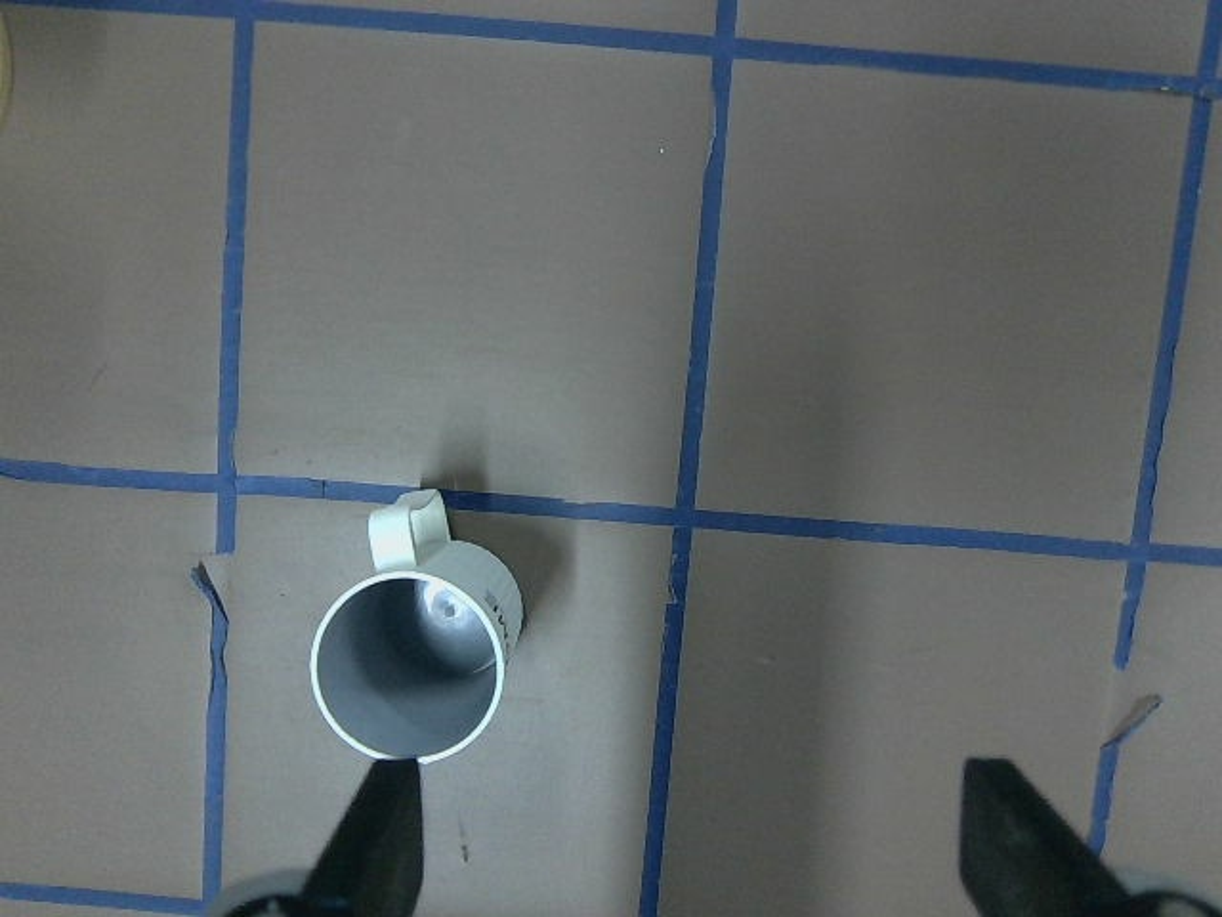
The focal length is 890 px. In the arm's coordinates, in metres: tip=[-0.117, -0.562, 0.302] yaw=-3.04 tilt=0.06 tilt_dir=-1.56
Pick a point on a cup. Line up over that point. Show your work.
Cup: at (413, 648)
Spot straight below the gripper: (641, 541)
Gap right in the image: about -0.122 m
Gap up in the image: about -0.054 m
Image right, in the arm's axes = (cos(yaw), sin(yaw)) = (cos(-3.04), sin(-3.04)) = (-0.995, -0.101)
Image up, in the arm's axes = (-sin(yaw), cos(yaw)) = (0.101, -0.995)
Move = gap right * image right + gap up * image up = -0.122 * (-0.995, -0.101) + (-0.054) * (0.101, -0.995) = (0.116, 0.066) m
Goal = tip + move = (-0.117, -0.562) + (0.116, 0.066) = (-0.001, -0.496) m
Distance to move = sqrt(0.116^2 + 0.066^2) = 0.133 m
Lined up before moving (within 0.02 m)? 0.133 >= 0.02, so no
